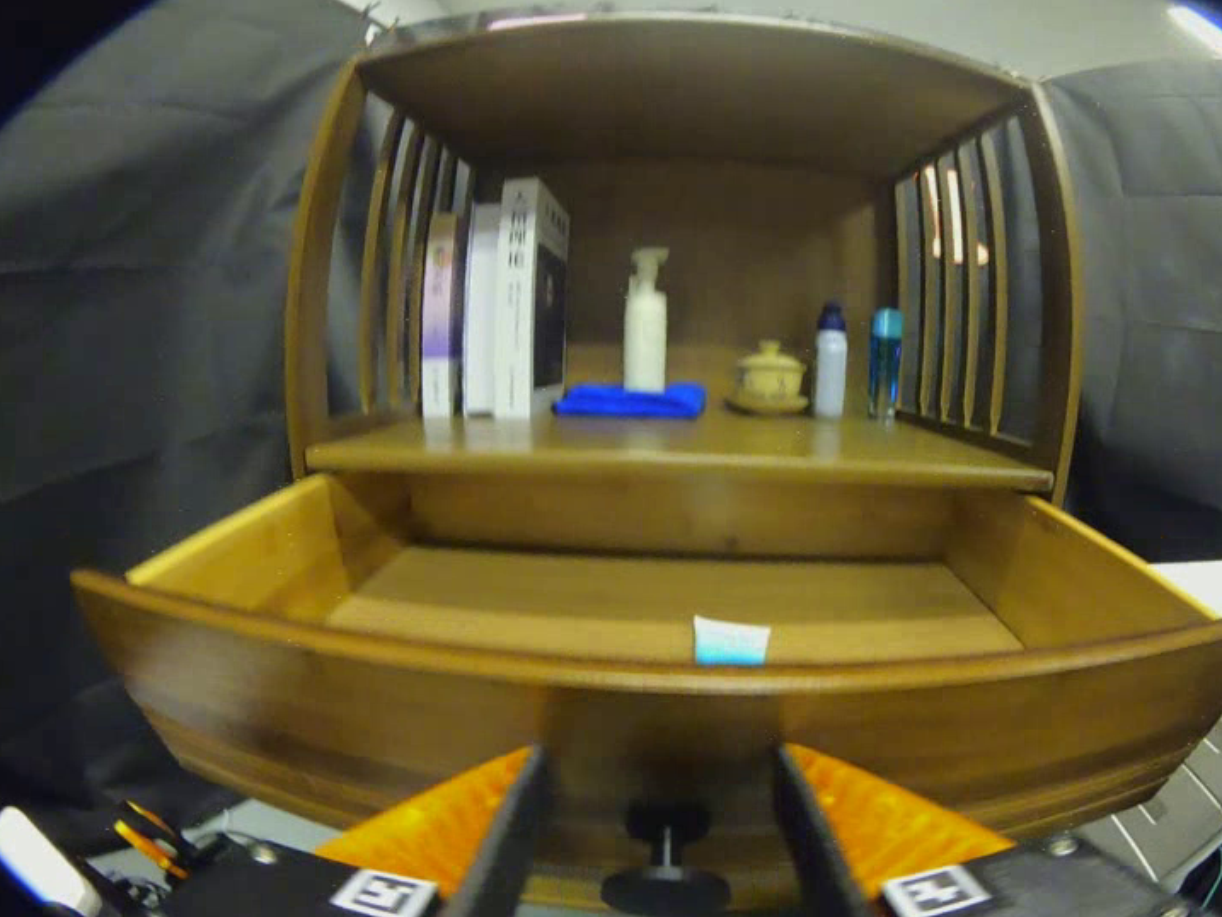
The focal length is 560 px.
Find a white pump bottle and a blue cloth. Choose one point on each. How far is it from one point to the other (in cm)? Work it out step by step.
White pump bottle: pixel (646, 299), depth ≈ 52.9 cm
Blue cloth: pixel (593, 397), depth ≈ 52.5 cm
Difference across the image ≈ 13.3 cm
Depth difference = 52.9 - 52.5 = 0.4 cm
Total distance = √(difference across the image² + depth difference²) = √(13.3² + 0.4²) = 13.3 cm
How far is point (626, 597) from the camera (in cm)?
40.3
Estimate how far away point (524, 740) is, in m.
0.132
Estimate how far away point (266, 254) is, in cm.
70.8
